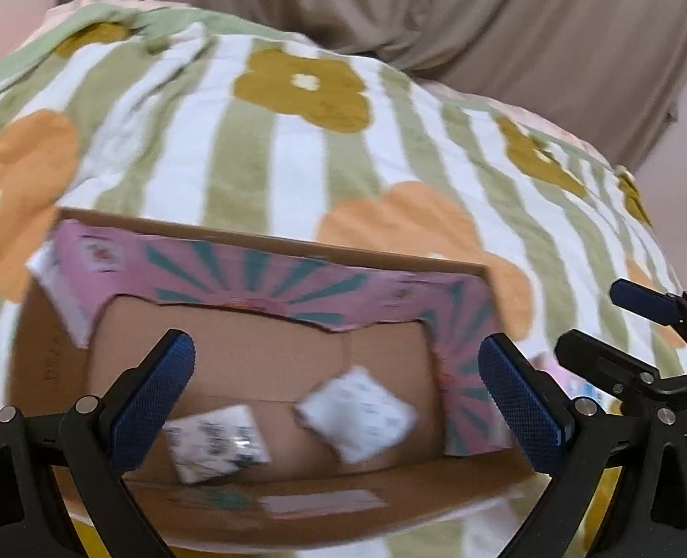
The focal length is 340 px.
Which is at less depth: the spot at 93,135 or the spot at 563,111? Answer in a sentence.
The spot at 93,135 is closer.

Is the spot at 359,259 out past 4 inches from the camera?
yep

Between the spot at 550,298 and the spot at 244,244, which is at greater depth? Answer in a sentence.
The spot at 550,298 is the more distant one.

Compute the depth of the spot at 540,248 in camera coordinates. Answer in a sentence.
The depth is 17.0 inches.

please estimate depth for the spot at 574,358
Tell me briefly.
About 4.5 inches.

